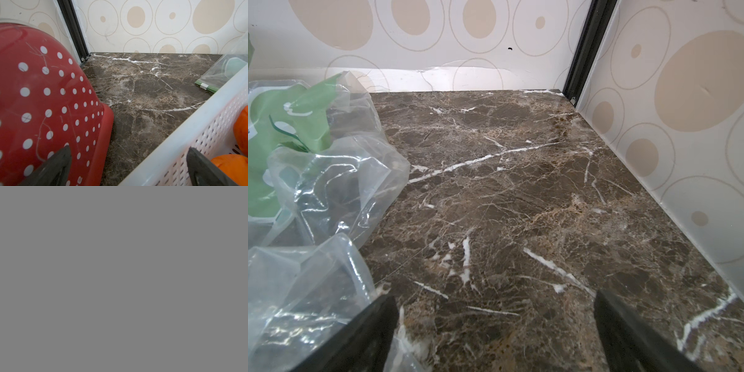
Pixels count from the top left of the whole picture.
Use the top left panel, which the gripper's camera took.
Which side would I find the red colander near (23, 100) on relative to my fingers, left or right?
left

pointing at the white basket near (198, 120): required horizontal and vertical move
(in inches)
right 2.9, up 0.1

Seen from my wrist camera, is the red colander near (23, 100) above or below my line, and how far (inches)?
up 1.7

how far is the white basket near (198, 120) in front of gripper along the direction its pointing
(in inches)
1.3

